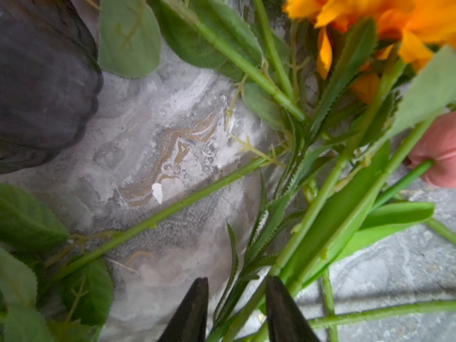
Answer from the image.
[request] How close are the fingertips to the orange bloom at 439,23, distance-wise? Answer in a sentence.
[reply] The orange bloom at 439,23 sits 12cm from the gripper's fingertips.
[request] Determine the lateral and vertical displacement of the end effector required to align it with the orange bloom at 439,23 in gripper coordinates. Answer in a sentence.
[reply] Aligning the claw with the orange bloom at 439,23 in the tool frame takes 6cm right and 10cm up.
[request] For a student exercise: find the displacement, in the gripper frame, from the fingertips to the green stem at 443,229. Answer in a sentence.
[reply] Relative to the jaws and in their own frame, the green stem at 443,229 is 13cm right, 0cm up and 3cm forward.
